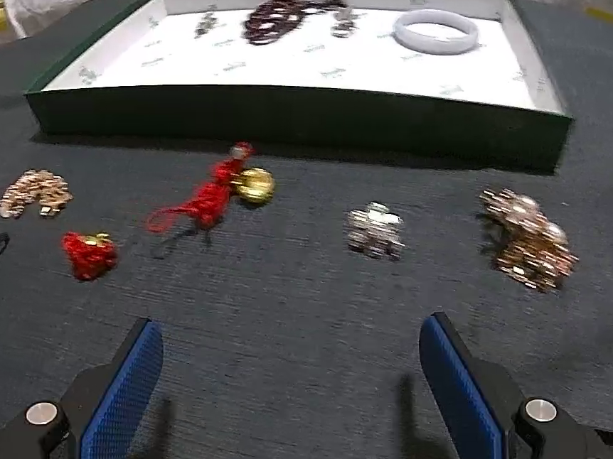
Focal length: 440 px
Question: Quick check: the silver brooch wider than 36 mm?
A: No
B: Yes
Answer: A: No

